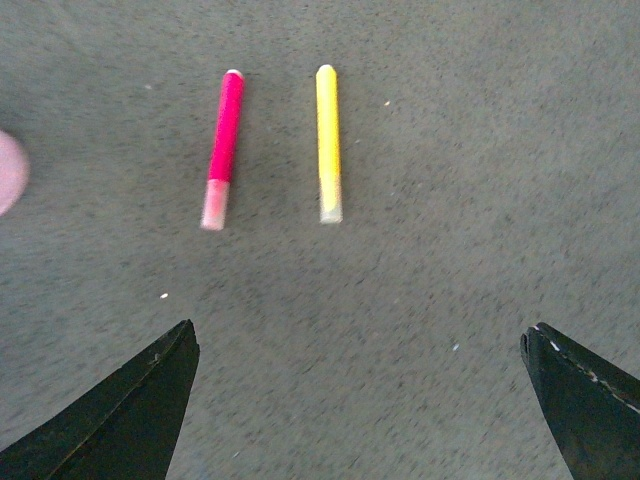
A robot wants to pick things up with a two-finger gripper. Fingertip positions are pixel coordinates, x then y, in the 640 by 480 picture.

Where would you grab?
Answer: [[305, 137], [351, 137]]

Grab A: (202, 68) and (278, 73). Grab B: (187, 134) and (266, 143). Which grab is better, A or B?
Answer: B

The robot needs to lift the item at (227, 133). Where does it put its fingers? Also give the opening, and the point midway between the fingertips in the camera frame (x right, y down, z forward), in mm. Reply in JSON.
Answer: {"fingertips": [[201, 145], [249, 148]], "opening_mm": 38, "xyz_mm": [-74, -76, 310]}

